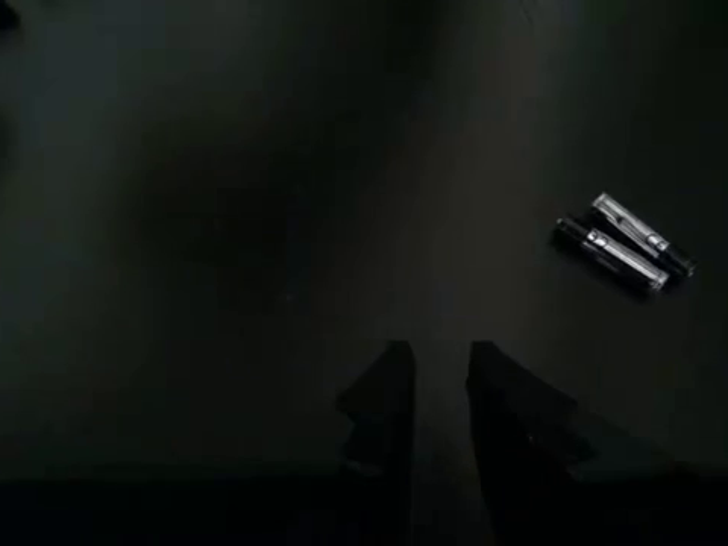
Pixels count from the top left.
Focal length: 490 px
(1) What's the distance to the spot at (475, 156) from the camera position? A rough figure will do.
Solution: 21 cm.
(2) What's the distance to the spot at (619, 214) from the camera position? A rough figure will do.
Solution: 18 cm.
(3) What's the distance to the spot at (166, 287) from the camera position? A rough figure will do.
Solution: 20 cm.
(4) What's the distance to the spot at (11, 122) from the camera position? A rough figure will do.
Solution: 25 cm.
